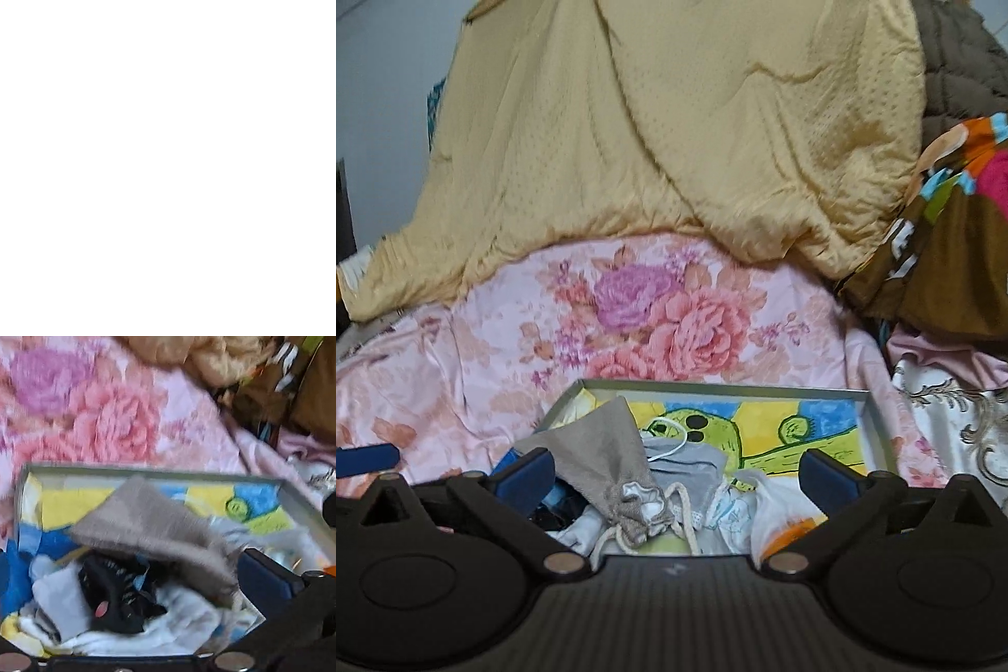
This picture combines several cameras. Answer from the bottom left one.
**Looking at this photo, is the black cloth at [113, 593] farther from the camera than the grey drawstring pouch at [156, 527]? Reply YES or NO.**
NO

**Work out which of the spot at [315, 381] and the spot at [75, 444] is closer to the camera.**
spot at [75, 444]

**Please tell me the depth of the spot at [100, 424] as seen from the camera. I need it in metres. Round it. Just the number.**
0.51

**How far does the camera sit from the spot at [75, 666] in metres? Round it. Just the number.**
0.06

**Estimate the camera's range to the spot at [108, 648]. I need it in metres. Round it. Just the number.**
0.22

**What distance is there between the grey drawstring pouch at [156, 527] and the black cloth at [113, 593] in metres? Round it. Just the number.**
0.06

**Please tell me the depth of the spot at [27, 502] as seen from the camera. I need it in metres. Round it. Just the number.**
0.36

